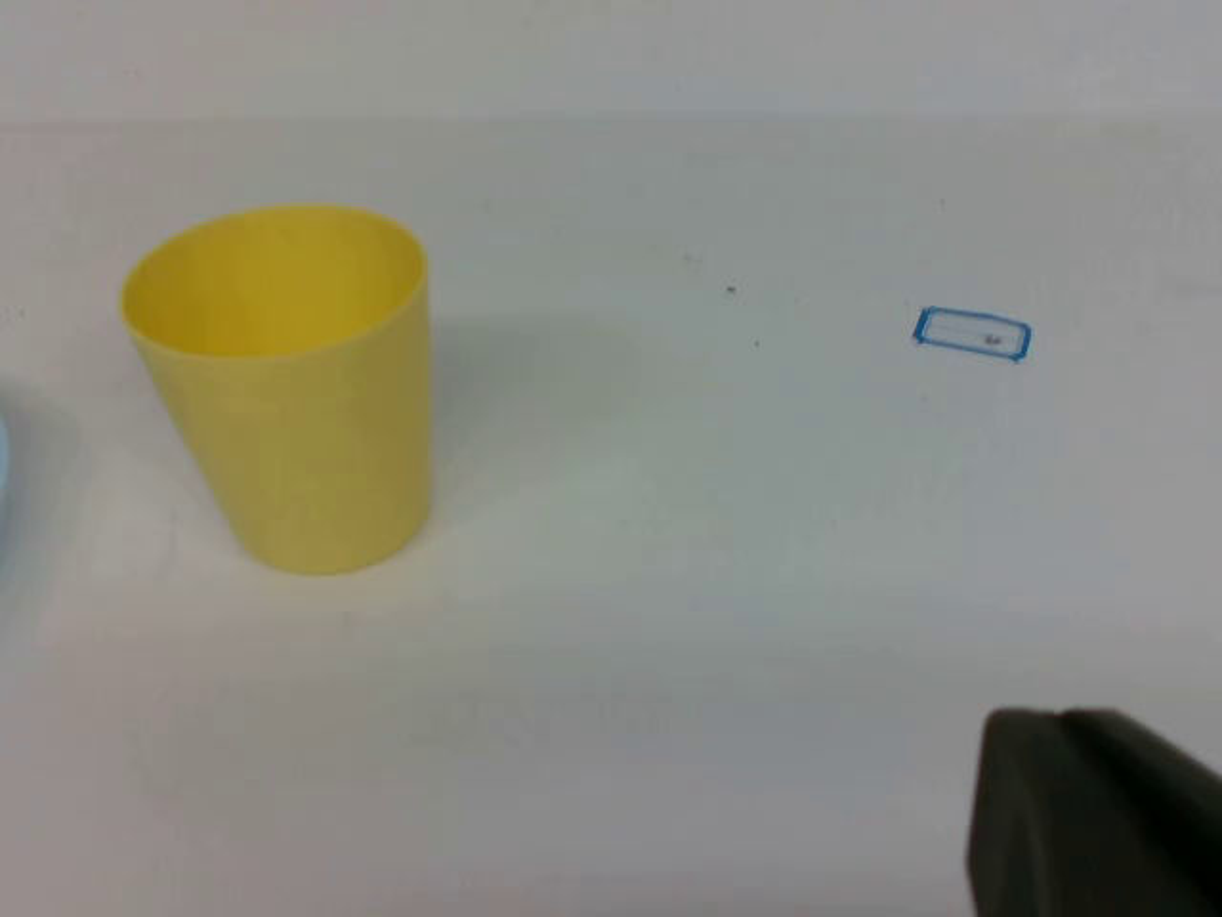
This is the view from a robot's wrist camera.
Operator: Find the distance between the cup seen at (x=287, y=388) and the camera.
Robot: 0.270 m.
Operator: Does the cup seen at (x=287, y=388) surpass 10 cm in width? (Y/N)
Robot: N
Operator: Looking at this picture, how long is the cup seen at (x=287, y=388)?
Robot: Around 0.102 m long.
